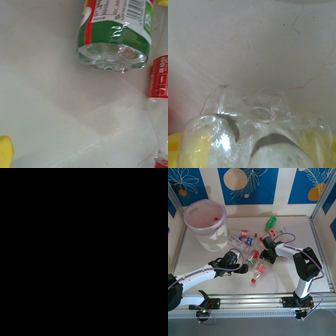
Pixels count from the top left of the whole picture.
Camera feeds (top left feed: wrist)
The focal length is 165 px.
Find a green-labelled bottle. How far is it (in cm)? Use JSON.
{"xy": [116, 23], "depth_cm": 11.1}
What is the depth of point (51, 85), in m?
0.158
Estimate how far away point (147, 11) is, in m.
0.121
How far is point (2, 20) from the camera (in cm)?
14.4
